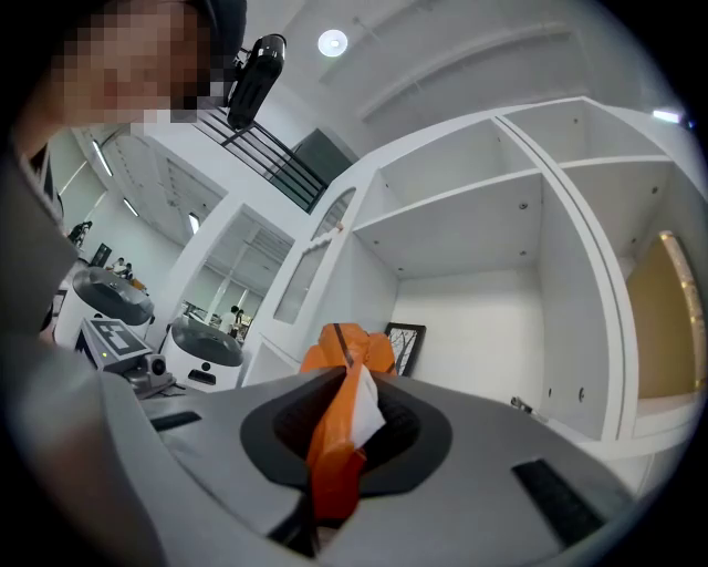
Q: Tell me the distance between the pack at (337, 426) and the surface at (441, 328). Roughly is fine. Don't use digits.
A: Thirty-five centimetres.
Q: does the pack at (337, 426) sit closer to the lens than the surface at (315, 229) does
Reply YES or NO.
A: YES.
Q: Need to know if the surface at (471, 225) is further from the camera than the surface at (395, 131). Reply YES or NO.
A: NO.
Q: Depth to the surface at (311, 340), please. Roughly is fine. Don't use digits.
A: Twenty-nine centimetres.
Q: delta depth the surface at (288, 192) vs the surface at (441, 328)? Roughly is fine. Don't use digits.
A: One hundred seventy centimetres.
Q: Find the depth of the surface at (427, 363). Roughly is fine. Don't use digits.
A: Thirty-four centimetres.
Q: Please estimate how far the surface at (395, 131) lies from the surface at (471, 225). Roughly is fine. Don't use digits.
A: Two hundred fifty-six centimetres.
